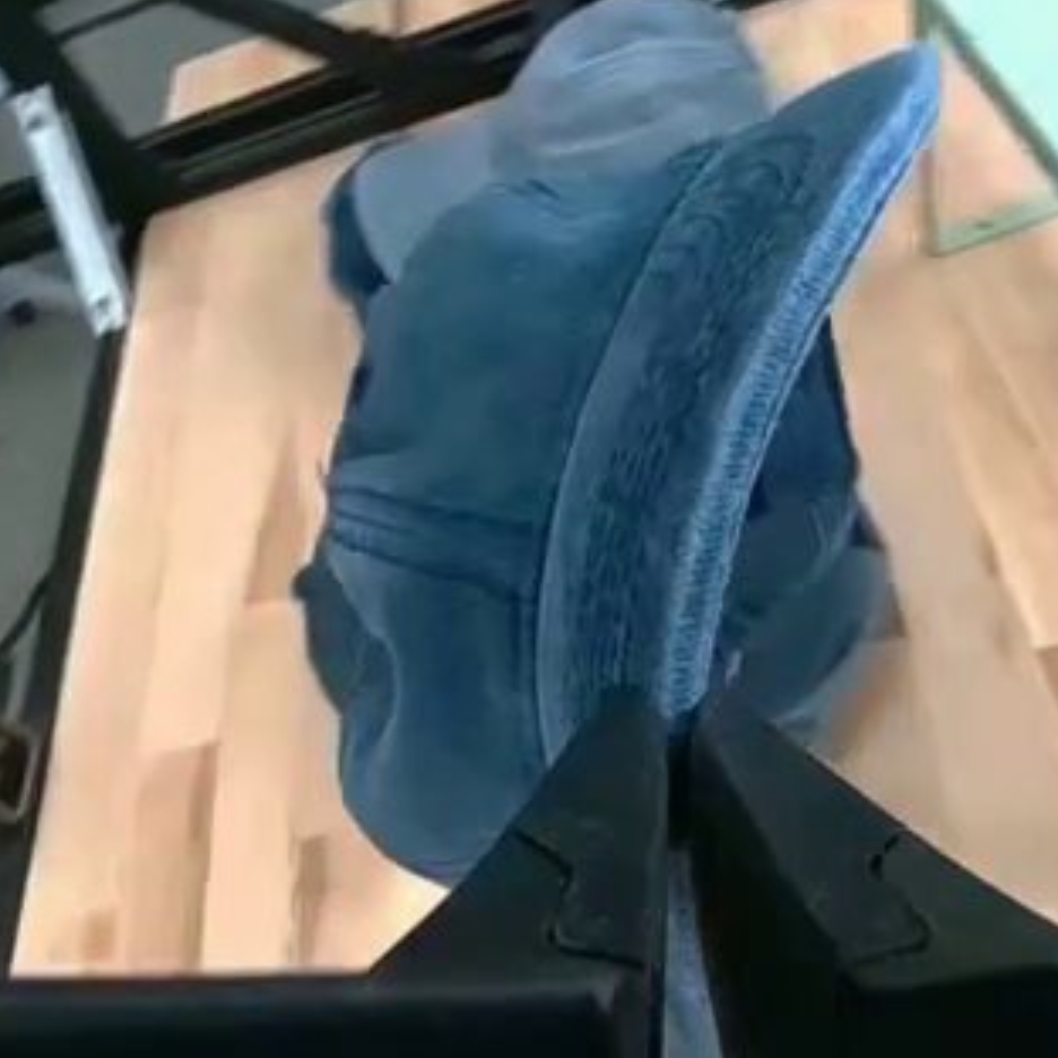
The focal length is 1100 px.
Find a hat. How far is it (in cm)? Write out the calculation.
Pixel: (639, 83)
Edges: (356, 203), (740, 32)
Span in pixels = sqrt((740 - 356)^2 + (203 - 32)^2) = 420 px
True span: about 22.0 cm
Distance = focal length * true span / span in pixels = 1100 * 22.0 / 420 = 57.6 cm
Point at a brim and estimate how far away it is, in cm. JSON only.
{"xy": [774, 218], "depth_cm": 11.1}
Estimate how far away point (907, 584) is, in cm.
44.9
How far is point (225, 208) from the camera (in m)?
0.75
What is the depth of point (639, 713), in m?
0.10
